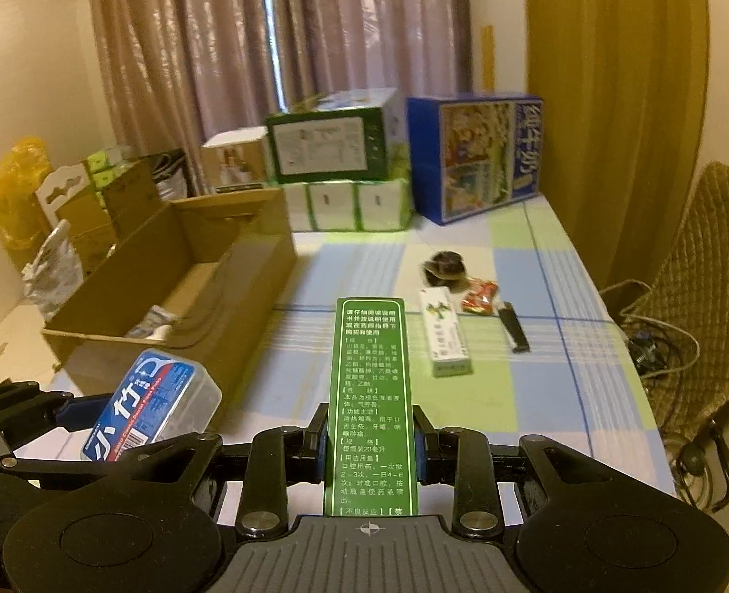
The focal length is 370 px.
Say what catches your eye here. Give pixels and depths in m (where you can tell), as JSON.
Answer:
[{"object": "black lighter", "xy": [515, 328], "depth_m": 0.439}, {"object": "red sachet", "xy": [480, 295], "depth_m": 0.485}, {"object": "floss box", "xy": [151, 407], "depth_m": 0.170}, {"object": "white toothpaste carton", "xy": [444, 338], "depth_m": 0.413}, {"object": "quilted chair", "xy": [708, 288]}, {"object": "checked tablecloth", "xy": [545, 258], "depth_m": 0.570}]

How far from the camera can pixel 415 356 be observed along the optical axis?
1.415 feet

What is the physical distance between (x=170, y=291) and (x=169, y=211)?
140 millimetres

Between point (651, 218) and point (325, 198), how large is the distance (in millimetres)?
860

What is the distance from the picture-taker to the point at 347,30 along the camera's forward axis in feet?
4.28

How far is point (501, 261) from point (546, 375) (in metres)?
0.24

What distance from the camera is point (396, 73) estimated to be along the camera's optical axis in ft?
4.58

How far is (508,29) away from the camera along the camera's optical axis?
71.2cm

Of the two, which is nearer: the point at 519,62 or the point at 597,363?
the point at 597,363

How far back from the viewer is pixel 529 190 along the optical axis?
0.74 meters

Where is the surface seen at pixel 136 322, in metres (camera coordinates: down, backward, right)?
(0.034, -0.498, -0.351)

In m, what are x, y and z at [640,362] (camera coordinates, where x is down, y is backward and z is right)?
(0.150, -0.740, 0.694)

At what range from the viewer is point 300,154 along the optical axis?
0.62 m

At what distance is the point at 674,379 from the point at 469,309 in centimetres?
68.0

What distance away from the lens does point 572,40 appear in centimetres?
57.2

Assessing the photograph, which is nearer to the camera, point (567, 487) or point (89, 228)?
point (567, 487)

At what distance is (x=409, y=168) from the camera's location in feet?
2.27

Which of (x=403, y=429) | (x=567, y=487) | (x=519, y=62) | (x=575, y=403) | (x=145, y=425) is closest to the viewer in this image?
(x=567, y=487)
